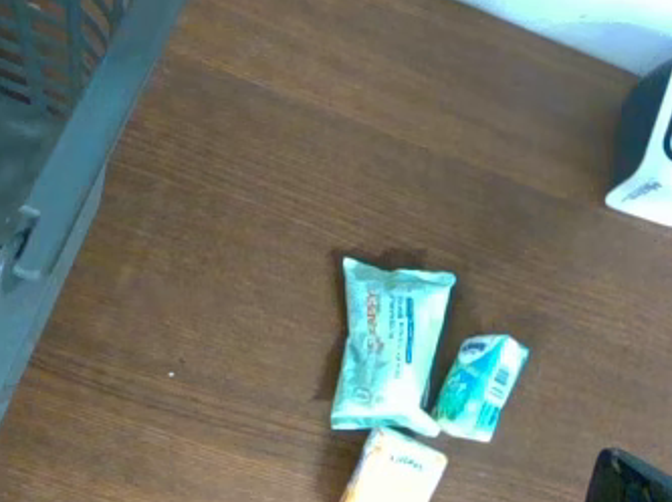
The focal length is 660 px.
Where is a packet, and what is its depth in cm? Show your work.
Pixel: (398, 299)
Edges: (386, 424), (399, 272)
Apparent size = sqrt((399 - 386)^2 + (424 - 272)^2) = 153 px
Real size ≈ 11.4 cm
Depth = focal length * real size / apparent size = 660 * 11.4 / 153 = 49.2 cm
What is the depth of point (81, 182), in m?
0.20
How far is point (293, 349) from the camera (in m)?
0.49
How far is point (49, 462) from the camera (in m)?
0.45
